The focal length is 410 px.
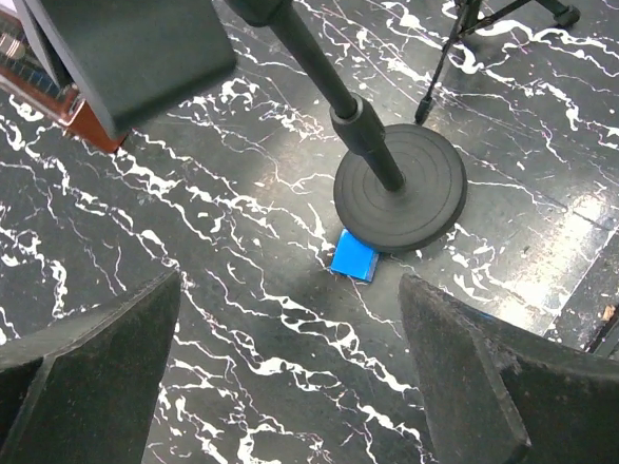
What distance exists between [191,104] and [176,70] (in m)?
0.383

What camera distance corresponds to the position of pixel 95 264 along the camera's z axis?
45.4 centimetres

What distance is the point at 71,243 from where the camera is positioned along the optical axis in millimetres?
466

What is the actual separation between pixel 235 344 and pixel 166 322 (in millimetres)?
284

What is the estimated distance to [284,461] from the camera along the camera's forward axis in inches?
14.92

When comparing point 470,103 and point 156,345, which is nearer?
point 156,345

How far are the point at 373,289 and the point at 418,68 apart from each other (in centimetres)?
22.0

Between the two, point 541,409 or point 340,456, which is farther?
point 340,456

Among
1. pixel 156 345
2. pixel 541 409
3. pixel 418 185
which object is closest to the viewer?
pixel 541 409

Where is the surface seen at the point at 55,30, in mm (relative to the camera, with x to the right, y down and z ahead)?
(-57, -45, 89)

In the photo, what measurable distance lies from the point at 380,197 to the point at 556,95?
0.189 metres

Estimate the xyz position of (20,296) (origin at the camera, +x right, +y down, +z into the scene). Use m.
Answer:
(-0.341, 0.077, 0.470)

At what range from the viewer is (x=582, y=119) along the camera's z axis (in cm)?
36.8

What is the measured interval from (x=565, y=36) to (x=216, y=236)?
381mm

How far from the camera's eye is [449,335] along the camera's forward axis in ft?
0.346

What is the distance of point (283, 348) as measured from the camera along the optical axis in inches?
15.54

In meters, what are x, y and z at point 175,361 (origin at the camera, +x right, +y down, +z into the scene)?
(-0.137, 0.132, 0.416)

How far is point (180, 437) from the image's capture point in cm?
40.3

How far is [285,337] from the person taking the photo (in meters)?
0.396

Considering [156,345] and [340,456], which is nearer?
[156,345]

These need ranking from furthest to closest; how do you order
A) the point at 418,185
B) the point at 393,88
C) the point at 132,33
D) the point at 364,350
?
the point at 393,88 > the point at 364,350 > the point at 418,185 > the point at 132,33

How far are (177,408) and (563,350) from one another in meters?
0.404

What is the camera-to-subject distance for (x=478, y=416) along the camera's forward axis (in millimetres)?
90
